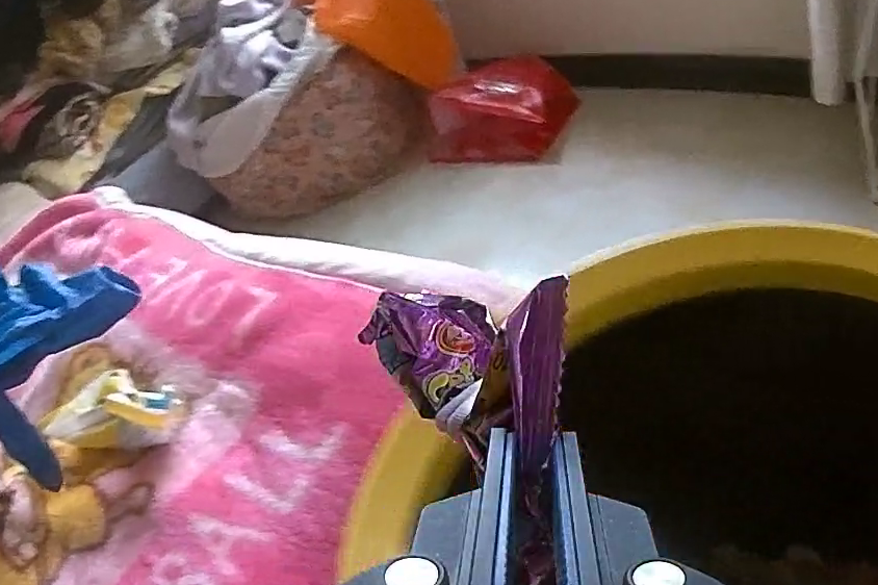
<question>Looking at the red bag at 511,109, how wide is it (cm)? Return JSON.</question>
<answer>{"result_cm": 36.1}</answer>
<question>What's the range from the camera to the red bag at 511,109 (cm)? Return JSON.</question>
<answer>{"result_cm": 142.5}</answer>
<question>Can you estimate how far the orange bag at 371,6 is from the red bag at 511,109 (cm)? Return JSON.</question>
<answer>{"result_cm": 41.6}</answer>
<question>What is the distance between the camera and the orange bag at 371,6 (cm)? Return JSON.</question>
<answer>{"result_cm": 135.4}</answer>
